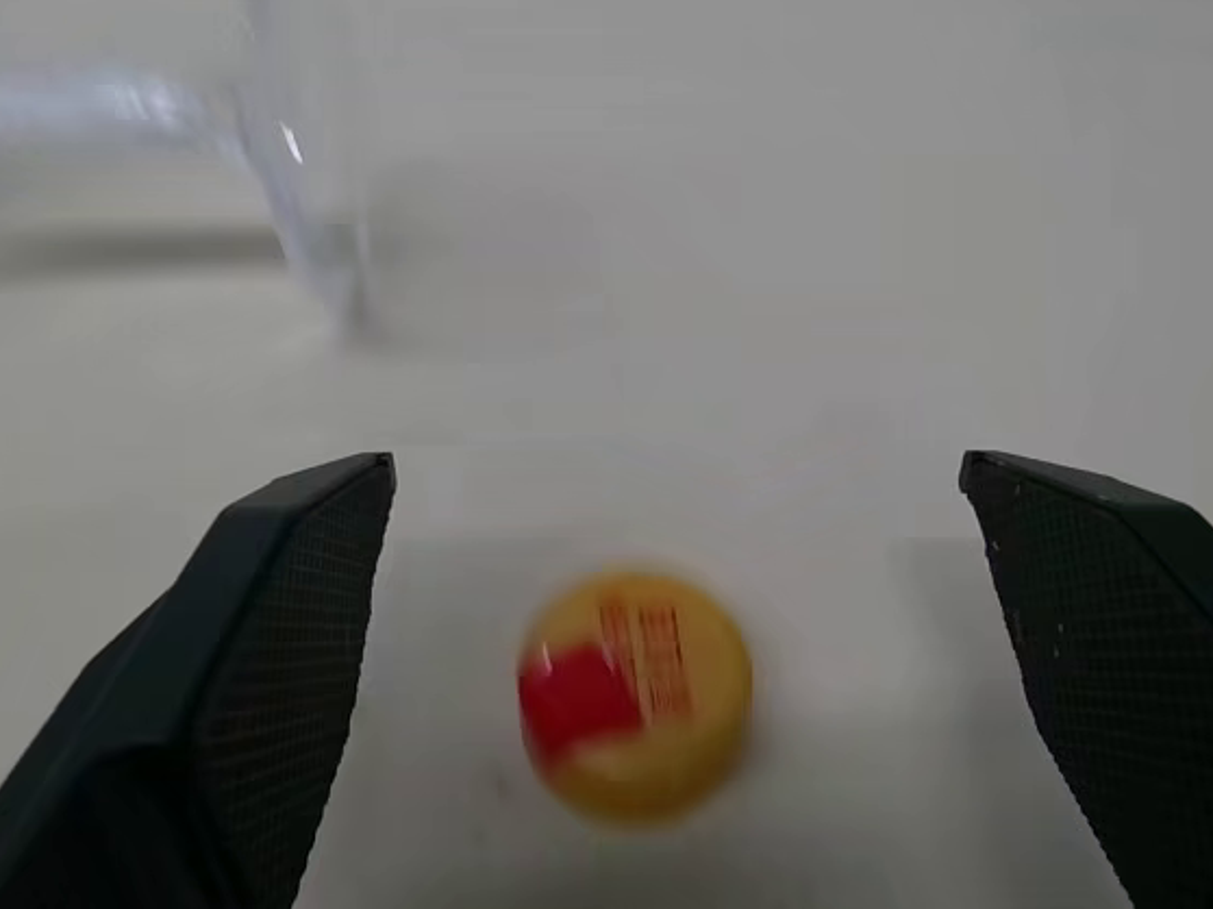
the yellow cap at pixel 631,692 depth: 10.4 centimeters.
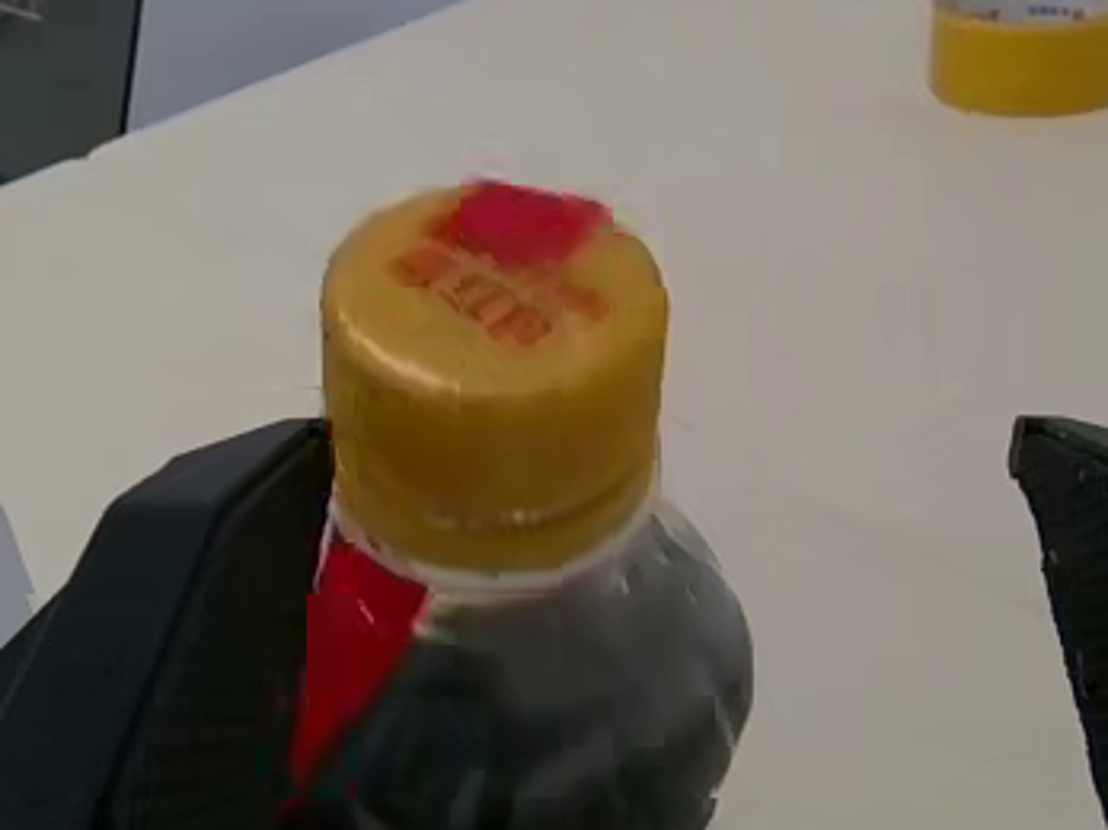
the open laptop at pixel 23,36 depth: 92.3 centimeters.
